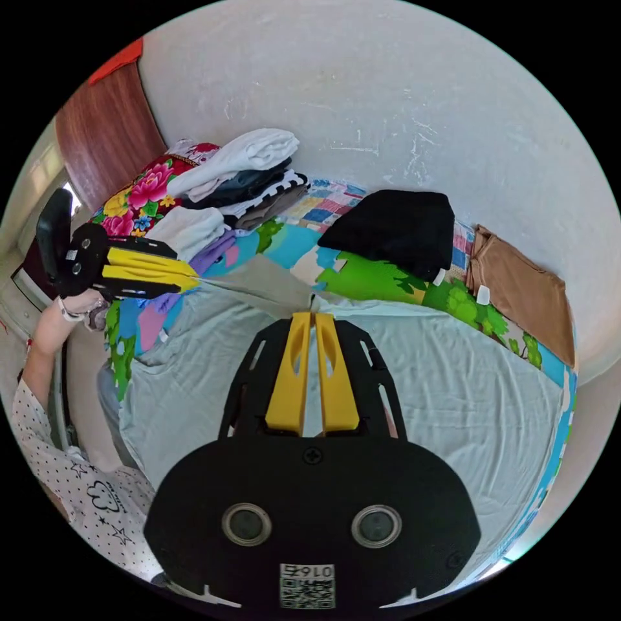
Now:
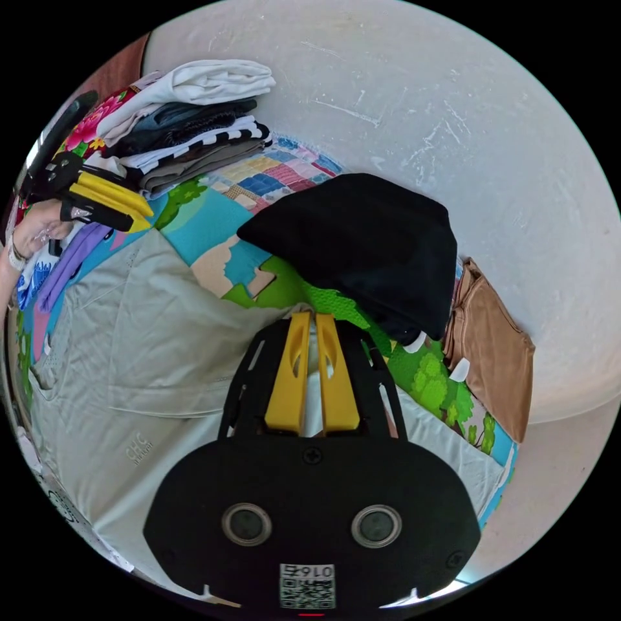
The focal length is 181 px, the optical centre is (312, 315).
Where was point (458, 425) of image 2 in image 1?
[497, 336]
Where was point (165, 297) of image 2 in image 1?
[285, 280]
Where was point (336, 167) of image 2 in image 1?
[362, 191]
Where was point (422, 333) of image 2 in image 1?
[441, 269]
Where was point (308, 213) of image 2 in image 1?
[356, 223]
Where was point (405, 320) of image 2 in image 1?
[426, 260]
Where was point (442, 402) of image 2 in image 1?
[476, 317]
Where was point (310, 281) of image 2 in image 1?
[368, 258]
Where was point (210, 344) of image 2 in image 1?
[320, 295]
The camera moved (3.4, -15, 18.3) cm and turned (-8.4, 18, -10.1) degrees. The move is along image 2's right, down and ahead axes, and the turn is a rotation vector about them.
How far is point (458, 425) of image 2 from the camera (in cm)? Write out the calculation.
Same point in image 1: (497, 336)
Lens distortion: too large to triangulate
Depth: about 24.7 cm
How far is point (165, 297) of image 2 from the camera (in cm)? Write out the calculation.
Same point in image 1: (285, 280)
Lens distortion: too large to triangulate
Depth: about 21.5 cm
